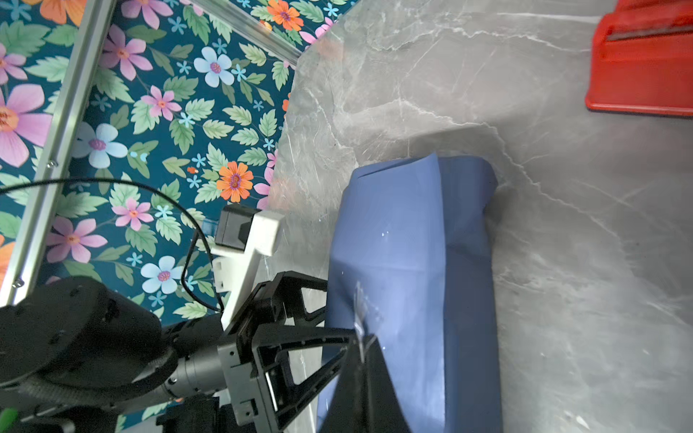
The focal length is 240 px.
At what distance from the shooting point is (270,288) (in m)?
0.235

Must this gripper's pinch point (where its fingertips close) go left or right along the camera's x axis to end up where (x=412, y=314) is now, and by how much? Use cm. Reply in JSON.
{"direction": "right", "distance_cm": 3.3}

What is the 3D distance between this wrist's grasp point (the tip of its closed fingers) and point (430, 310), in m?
0.068

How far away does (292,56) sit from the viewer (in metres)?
0.720

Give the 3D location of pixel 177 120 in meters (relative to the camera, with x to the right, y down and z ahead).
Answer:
(-0.455, -0.204, 0.590)

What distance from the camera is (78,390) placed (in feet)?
0.462

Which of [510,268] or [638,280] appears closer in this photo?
[638,280]

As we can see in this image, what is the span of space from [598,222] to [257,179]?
2.412 feet

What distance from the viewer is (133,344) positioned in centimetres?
16.0

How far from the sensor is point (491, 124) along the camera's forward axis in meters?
0.222

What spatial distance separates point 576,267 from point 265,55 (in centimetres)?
82.3

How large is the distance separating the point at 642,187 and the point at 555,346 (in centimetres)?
10.6

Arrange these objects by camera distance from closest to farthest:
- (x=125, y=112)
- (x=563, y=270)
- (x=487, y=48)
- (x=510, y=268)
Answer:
(x=563, y=270)
(x=510, y=268)
(x=487, y=48)
(x=125, y=112)

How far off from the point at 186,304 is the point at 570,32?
2.788 ft

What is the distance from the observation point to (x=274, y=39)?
679mm

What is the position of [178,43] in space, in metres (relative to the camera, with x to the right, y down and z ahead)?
(-0.443, -0.373, 0.578)

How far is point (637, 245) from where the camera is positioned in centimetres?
14.1

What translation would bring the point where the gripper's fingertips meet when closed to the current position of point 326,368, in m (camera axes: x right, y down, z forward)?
(-0.027, 0.063, 0.089)

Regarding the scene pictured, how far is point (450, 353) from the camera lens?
0.450 ft

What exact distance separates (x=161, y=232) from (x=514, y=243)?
2.405ft

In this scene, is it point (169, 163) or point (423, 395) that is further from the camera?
point (169, 163)

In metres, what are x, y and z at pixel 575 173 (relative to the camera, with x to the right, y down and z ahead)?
(0.149, -0.024, 0.169)

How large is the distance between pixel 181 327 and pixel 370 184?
0.199 meters

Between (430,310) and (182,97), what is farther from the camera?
(182,97)

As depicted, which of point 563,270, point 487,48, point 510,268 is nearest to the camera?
point 563,270

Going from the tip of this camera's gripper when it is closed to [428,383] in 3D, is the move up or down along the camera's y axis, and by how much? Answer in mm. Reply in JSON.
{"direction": "down", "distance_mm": 43}

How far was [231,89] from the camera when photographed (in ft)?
2.148
